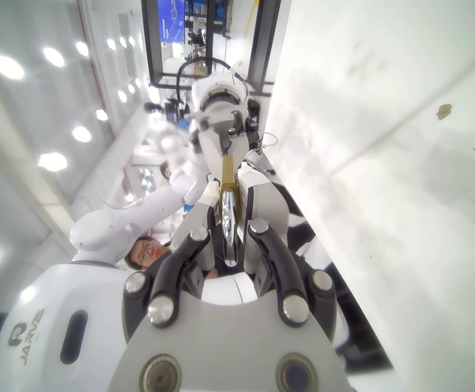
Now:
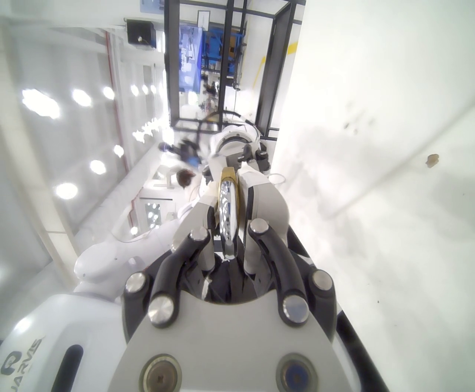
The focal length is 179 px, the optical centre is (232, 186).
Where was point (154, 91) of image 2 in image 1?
[133, 44]
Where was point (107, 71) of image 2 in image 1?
[78, 24]
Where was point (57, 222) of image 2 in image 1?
[50, 194]
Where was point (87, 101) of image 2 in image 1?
[60, 61]
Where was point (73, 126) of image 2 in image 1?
[49, 90]
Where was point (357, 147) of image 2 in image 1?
[360, 99]
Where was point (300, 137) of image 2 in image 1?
[298, 90]
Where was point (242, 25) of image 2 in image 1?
out of view
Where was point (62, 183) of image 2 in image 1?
[48, 154]
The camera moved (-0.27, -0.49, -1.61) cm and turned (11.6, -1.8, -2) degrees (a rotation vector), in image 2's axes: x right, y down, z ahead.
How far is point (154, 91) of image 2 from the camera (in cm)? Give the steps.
In image 1: (133, 44)
Lens distortion: too large to triangulate
Estimated depth ≈ 489.4 cm
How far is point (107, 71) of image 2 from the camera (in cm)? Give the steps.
In image 1: (78, 24)
Lens distortion: too large to triangulate
Estimated depth ≈ 381.4 cm
